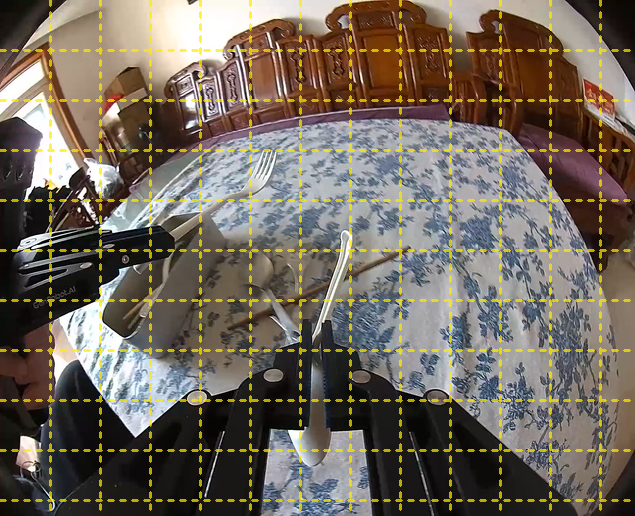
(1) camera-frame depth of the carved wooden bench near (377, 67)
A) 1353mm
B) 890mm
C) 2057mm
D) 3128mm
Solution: B
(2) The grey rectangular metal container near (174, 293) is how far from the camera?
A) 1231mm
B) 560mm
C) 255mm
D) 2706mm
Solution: C
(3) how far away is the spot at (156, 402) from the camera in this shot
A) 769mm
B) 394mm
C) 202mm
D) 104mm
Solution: C
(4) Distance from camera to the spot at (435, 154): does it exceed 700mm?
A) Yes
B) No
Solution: B
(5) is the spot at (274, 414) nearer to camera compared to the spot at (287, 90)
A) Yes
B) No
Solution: A
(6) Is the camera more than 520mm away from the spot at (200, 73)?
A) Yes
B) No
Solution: A
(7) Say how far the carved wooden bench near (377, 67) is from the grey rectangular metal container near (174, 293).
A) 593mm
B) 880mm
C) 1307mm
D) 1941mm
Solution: C
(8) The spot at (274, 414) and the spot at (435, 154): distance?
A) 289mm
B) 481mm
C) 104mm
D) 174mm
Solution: B
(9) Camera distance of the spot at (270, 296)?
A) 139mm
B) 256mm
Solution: B
